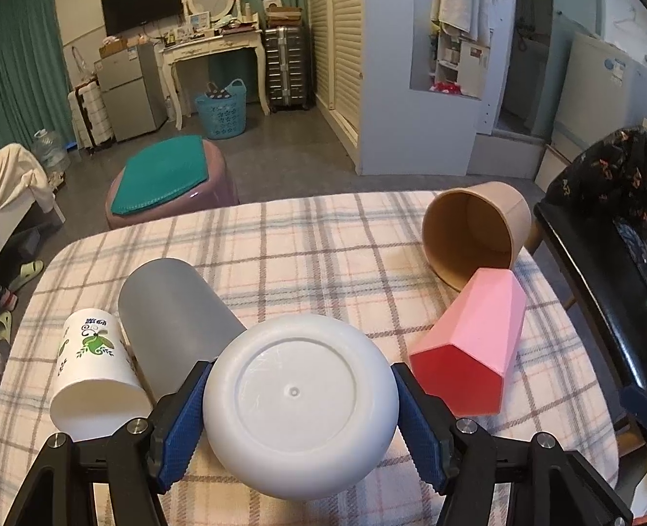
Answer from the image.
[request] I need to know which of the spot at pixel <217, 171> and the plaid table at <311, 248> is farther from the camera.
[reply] the spot at pixel <217, 171>
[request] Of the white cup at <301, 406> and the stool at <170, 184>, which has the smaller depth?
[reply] the white cup
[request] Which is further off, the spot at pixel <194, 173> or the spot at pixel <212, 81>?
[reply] the spot at pixel <212, 81>
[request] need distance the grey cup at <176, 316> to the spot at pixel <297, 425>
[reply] 4.0 inches
